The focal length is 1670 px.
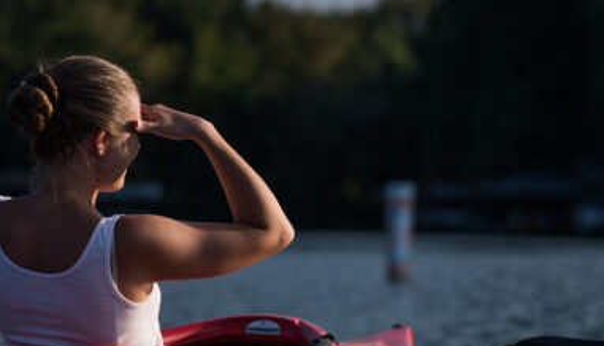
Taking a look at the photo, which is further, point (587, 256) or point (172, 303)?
point (587, 256)

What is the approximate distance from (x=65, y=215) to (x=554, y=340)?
277 centimetres

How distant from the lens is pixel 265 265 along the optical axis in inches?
1535

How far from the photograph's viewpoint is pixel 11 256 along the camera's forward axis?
5.95 meters

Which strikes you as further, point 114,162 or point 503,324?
point 503,324

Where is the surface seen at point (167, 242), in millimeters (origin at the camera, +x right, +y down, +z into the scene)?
(-465, 238, 5777)

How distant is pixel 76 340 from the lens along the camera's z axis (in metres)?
6.28

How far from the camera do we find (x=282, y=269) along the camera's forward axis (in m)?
36.1

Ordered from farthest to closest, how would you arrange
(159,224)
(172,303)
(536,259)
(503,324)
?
(536,259) → (172,303) → (503,324) → (159,224)

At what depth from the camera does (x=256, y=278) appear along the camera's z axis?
31.6 meters

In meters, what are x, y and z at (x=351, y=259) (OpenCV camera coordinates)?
(1.29, 2.27, 43.90)

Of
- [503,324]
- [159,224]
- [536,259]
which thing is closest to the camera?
[159,224]

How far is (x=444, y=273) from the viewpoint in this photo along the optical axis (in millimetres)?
33564

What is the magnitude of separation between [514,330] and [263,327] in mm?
8859

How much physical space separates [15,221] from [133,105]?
0.59 metres

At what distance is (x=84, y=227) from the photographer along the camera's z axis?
19.3ft

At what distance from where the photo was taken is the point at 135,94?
231 inches

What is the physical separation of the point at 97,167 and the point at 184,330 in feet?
11.0

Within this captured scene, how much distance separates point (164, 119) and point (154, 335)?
1.00m

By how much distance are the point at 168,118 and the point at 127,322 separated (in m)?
0.83

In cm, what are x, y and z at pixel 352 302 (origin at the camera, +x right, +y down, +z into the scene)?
(70, 179, 2319)

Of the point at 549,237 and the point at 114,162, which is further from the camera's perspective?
the point at 549,237

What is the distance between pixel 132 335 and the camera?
6290mm
